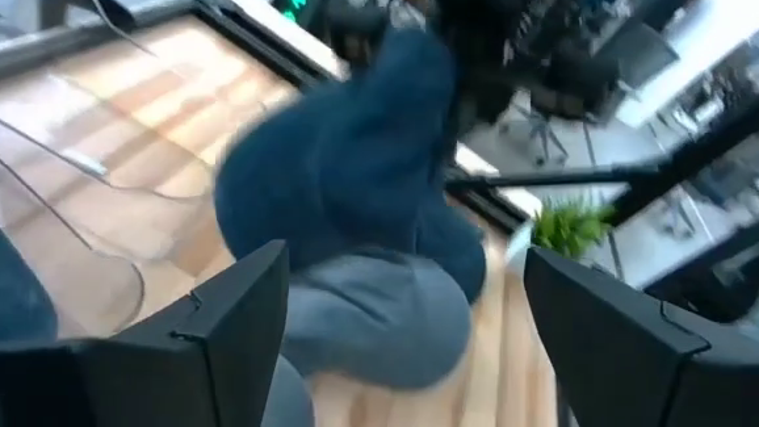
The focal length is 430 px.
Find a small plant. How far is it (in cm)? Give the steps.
Position in the image: (571, 227)
Opposite edges: (539, 214), (600, 237)
Apparent size = √((600 − 539)² + (237 − 214)²) = 65 px
Actual size ≈ 9.0 cm
Depth = focal length × actual size / apparent size = 430 × 9.0 / 65 = 59.5 cm
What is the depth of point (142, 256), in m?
0.389
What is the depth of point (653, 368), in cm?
6.7
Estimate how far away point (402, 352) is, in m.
0.416
